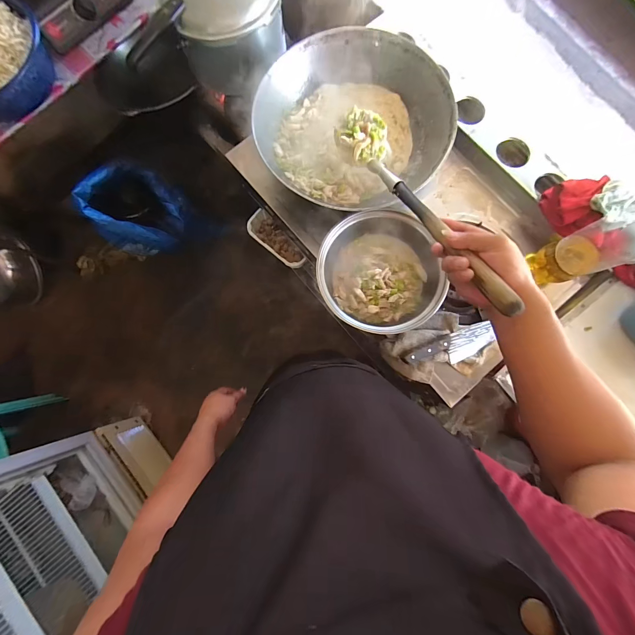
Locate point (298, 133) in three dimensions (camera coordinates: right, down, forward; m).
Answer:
(-0.046, -0.443, 0.735)

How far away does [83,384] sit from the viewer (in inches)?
60.39

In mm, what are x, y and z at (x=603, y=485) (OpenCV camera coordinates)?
(291, 171, 311)

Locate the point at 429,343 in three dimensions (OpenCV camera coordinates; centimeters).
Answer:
(24.7, 5.8, 67.5)

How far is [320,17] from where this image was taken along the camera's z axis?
1.000 m

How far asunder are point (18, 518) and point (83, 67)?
4.581ft

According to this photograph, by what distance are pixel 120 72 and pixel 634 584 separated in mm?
1747

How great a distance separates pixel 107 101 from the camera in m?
1.222

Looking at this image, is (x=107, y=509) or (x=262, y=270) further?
(x=262, y=270)

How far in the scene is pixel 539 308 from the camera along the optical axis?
38.7 centimetres

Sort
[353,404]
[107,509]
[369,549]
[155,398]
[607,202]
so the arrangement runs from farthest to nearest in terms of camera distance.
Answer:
[155,398]
[107,509]
[607,202]
[353,404]
[369,549]

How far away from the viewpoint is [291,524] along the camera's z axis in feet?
0.732

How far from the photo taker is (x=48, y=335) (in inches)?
62.36

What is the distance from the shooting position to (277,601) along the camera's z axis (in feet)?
0.585

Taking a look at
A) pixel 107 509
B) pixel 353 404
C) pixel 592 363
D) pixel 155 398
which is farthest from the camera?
pixel 155 398

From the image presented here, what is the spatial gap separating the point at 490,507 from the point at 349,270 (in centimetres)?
56.8

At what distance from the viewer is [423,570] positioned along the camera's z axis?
175mm

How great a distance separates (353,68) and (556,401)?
0.822m

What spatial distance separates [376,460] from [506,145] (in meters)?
0.843

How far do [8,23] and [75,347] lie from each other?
128.9 centimetres

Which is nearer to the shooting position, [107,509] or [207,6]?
[207,6]

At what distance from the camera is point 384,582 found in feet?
0.573
